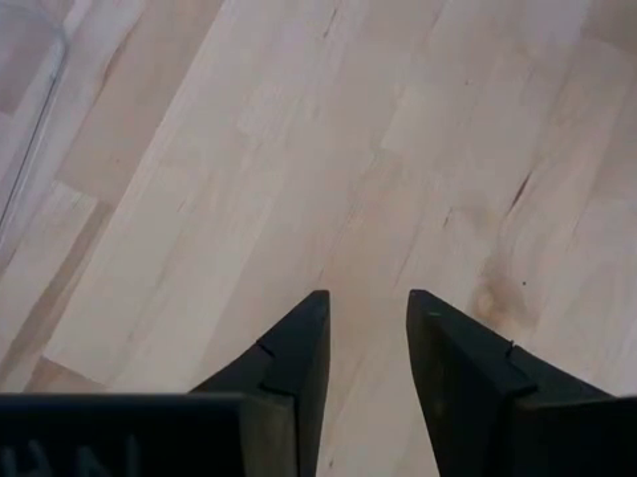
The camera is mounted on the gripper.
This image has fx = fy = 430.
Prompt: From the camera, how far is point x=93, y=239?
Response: around 0.288 metres

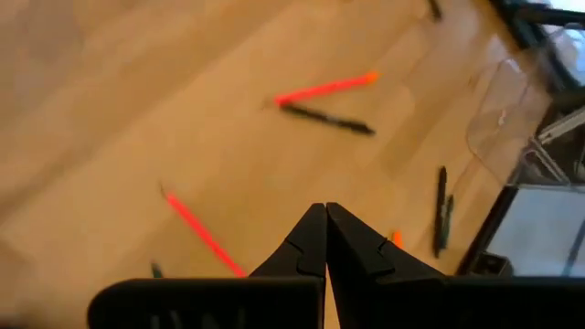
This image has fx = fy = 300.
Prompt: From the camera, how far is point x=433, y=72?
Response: around 0.501 metres

